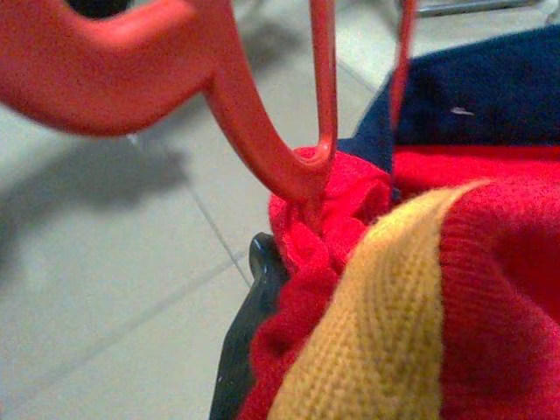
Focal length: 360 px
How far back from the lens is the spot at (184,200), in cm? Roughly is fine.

about 87 centimeters

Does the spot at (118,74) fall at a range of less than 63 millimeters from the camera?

yes

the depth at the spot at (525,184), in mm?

about 45 millimeters

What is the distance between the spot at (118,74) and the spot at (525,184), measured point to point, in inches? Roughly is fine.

about 2 inches

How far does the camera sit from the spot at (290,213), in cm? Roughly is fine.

about 7 centimeters

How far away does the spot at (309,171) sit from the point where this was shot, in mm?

about 70 millimeters

